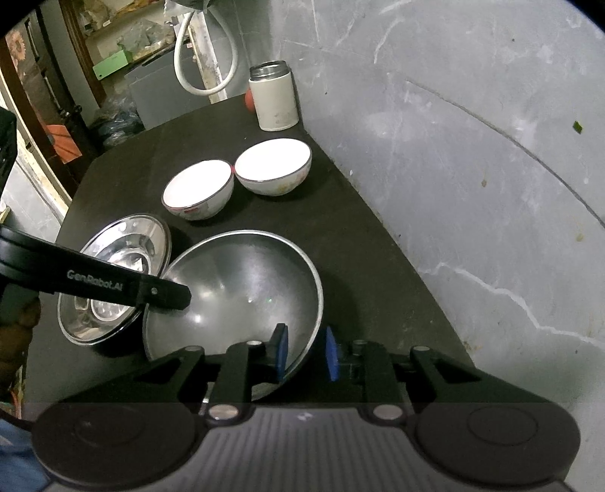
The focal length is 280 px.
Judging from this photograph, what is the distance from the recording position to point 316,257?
0.250m

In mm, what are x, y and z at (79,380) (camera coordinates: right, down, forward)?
(-229, 120, 193)

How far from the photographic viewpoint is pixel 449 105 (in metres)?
0.122

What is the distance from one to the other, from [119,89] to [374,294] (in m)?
2.224

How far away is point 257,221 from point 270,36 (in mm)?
362

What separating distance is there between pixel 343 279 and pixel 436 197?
101 millimetres

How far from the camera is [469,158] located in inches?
4.99

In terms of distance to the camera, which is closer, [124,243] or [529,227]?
[529,227]

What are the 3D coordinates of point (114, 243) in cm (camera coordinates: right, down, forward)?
(-22.9, -2.1, 27.7)

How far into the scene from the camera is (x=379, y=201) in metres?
0.263

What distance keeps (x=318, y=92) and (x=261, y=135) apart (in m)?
0.141

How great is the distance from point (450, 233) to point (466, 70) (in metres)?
0.107

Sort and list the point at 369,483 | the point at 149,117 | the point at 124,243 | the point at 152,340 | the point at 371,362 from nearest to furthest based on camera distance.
the point at 369,483 → the point at 371,362 → the point at 152,340 → the point at 124,243 → the point at 149,117

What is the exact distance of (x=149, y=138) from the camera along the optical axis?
508 mm

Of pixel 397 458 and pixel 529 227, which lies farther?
pixel 529 227

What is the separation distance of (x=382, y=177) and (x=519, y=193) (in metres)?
0.149

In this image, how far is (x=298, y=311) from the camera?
0.171 meters

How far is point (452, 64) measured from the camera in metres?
0.102

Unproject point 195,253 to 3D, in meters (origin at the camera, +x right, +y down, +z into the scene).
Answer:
(-0.078, -0.006, 0.186)

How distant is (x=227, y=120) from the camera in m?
0.475

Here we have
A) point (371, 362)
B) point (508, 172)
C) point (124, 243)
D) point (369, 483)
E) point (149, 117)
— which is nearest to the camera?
point (369, 483)

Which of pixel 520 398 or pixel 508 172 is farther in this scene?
pixel 508 172

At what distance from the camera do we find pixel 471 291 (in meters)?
0.167
